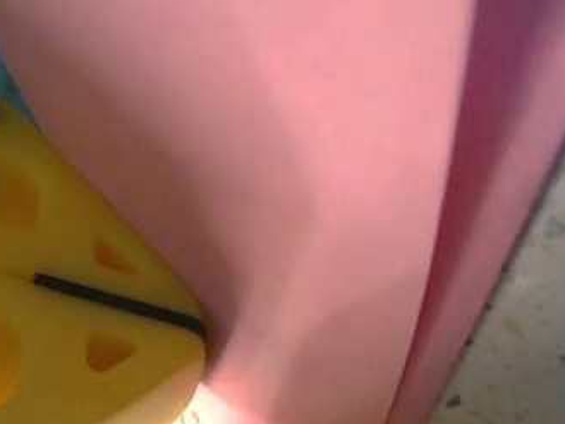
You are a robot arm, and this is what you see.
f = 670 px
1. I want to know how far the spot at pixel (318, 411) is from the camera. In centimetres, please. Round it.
About 8 centimetres.
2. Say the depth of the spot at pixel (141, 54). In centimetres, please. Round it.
About 7 centimetres from the camera.
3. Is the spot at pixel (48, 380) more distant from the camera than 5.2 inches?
Nope.
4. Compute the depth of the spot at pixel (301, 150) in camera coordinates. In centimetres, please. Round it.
Estimated at 7 centimetres.
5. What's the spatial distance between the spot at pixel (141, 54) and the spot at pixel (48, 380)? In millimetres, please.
Straight line: 36 millimetres.
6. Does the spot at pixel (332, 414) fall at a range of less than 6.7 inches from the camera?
Yep.
